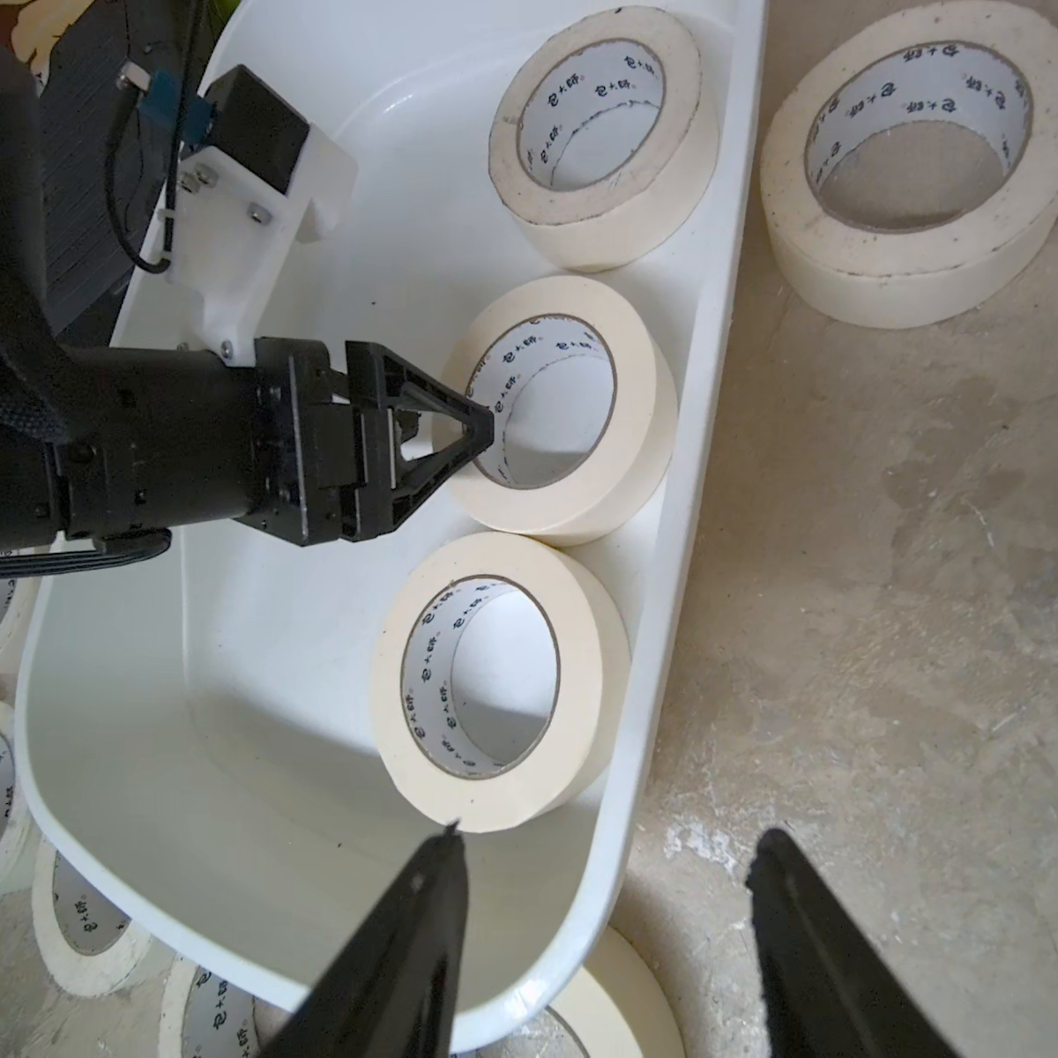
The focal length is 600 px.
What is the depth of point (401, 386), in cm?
22.6
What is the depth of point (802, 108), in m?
0.26
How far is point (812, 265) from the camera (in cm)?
24.3
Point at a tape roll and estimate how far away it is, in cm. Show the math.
Pixel: (971, 63)
Edge pixels: (834, 51), (1020, 269)
Apparent size = sqrt((1020 - 834)^2 + (269 - 51)^2) = 287 px
Actual size ≈ 11.8 cm
Depth = focal length * actual size / apparent size = 600 * 11.8 / 287 = 24.7 cm
